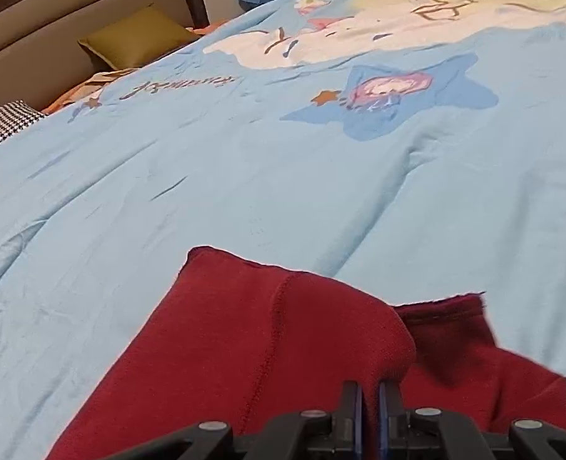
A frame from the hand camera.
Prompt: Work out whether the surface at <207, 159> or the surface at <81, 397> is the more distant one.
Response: surface at <207, 159>

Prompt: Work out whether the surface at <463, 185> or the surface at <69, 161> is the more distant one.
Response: surface at <69, 161>

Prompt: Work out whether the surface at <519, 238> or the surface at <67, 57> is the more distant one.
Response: surface at <67, 57>

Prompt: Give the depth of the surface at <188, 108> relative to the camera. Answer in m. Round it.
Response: 0.83

